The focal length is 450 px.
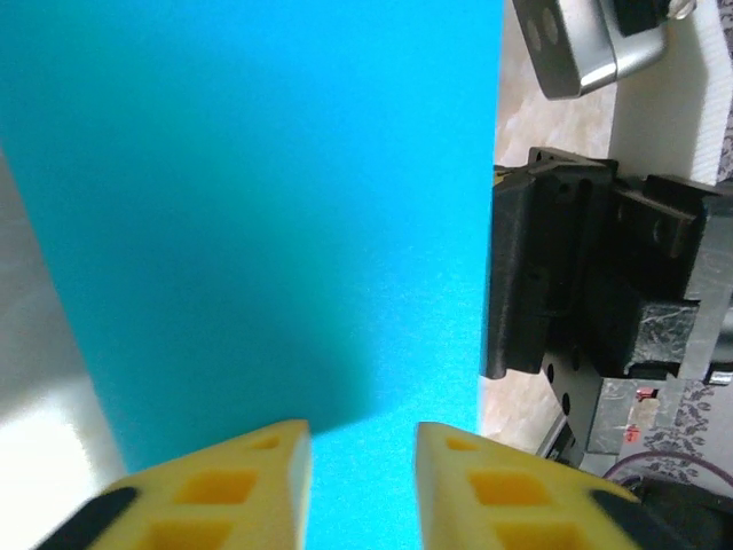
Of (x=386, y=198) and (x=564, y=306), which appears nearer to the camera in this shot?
(x=386, y=198)

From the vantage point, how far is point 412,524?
11.3 cm

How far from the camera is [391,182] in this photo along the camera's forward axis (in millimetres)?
86

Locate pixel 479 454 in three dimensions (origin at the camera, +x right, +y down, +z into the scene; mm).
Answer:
(20, 29, 75)

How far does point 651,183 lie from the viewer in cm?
11.7

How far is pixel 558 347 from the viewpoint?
135 mm

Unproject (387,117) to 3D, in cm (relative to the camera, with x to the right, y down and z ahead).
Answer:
(0.5, -3.0, 8.3)

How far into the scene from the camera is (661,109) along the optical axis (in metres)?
0.120

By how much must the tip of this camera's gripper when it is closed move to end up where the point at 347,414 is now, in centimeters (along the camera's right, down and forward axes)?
(-0.3, -0.5, 0.5)

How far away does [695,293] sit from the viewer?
0.097 metres

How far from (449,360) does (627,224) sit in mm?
61

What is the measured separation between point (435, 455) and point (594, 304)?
2.83 inches

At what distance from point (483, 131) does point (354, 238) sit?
33mm

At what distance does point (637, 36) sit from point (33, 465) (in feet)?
0.573

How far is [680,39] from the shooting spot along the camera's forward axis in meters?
0.108

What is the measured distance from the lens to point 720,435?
602 millimetres

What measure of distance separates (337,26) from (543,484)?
8.0cm

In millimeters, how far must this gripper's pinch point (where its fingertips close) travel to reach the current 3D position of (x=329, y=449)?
11

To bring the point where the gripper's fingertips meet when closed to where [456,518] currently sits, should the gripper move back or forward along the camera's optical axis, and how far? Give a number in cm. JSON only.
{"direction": "back", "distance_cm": 3.4}

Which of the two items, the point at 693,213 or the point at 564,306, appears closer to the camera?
the point at 693,213

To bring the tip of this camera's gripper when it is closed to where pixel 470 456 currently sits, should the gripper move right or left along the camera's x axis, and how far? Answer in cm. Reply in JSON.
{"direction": "right", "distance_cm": 1.8}

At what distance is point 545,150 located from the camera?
166mm

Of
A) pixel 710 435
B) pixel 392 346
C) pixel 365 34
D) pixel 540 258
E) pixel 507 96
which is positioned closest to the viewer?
pixel 365 34

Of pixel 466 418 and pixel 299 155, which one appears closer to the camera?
pixel 299 155

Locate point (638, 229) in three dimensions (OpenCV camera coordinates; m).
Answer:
(0.070, -0.012, 0.111)

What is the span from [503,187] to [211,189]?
7.5 centimetres

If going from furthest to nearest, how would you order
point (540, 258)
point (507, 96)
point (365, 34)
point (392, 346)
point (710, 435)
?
point (710, 435) > point (507, 96) > point (540, 258) > point (392, 346) > point (365, 34)
